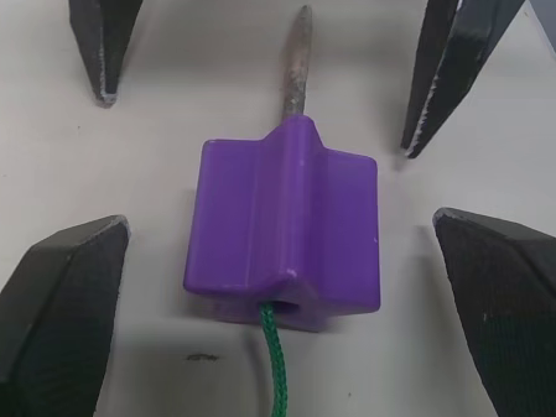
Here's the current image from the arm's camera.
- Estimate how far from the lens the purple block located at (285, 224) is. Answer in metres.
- About 0.07 metres.
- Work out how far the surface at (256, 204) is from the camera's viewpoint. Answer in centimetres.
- Close to 8 centimetres.
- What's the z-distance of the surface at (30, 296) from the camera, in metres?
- Roughly 0.06 metres.
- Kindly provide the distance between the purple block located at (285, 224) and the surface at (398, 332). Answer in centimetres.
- They're about 4 centimetres apart.
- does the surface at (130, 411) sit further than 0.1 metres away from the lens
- No
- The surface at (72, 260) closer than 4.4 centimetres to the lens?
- No
